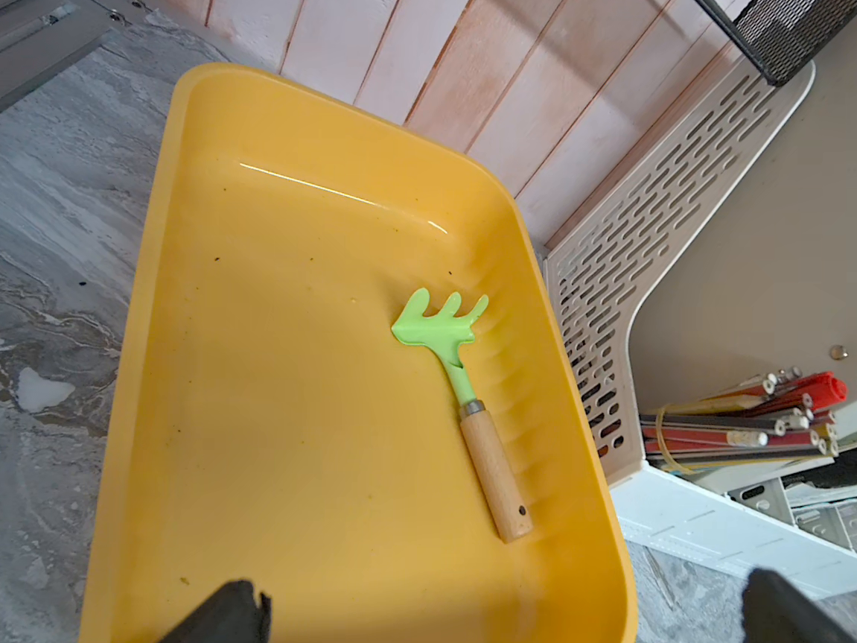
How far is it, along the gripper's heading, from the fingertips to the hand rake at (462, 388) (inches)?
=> 9.1 inches.
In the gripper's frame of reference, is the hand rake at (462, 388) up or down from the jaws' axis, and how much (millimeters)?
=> 119 millimeters down.
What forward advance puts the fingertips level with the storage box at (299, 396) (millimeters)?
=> 180 millimeters.
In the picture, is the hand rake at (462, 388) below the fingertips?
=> No.
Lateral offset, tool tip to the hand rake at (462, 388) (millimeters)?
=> 27 millimeters to the left.
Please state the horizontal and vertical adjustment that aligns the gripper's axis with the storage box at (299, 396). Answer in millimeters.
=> 118 millimeters to the left and 87 millimeters down.
